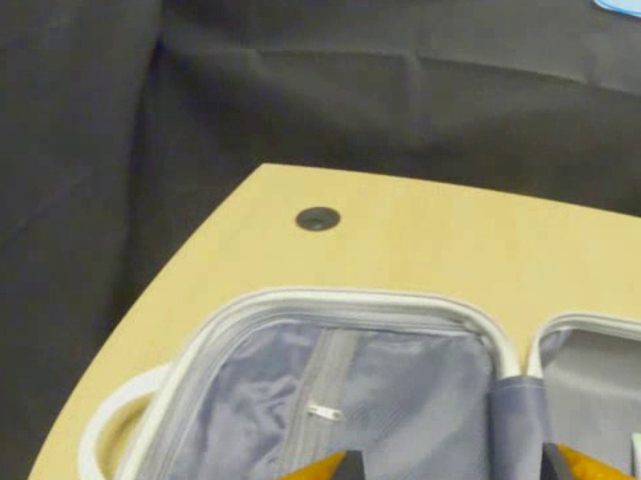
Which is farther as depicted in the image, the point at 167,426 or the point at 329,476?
the point at 167,426

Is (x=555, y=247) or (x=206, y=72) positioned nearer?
(x=555, y=247)

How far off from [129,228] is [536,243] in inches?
39.47

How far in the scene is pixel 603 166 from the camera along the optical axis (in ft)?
2.325

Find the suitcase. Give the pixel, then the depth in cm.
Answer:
(426, 458), 23.1 cm

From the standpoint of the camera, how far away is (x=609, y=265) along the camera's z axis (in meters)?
0.474

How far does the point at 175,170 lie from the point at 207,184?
11.7cm

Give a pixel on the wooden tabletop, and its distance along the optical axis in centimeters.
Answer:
[532,247], 51.8 centimeters

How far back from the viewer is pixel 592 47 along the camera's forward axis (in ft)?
1.963

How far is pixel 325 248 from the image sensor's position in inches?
20.98

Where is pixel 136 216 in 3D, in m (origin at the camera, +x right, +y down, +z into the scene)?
(-0.525, -0.082, 1.114)

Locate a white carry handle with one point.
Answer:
(96,432)

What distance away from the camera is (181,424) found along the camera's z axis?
25.4cm

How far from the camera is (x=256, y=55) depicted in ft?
2.893

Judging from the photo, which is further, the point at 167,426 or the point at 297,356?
the point at 297,356

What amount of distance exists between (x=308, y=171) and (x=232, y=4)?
52.3 cm

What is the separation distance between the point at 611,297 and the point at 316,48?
772 millimetres

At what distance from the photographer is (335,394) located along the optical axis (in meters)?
0.282

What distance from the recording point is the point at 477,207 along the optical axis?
620mm

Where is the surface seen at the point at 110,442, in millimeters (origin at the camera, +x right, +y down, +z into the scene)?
(-198, 181, 298)
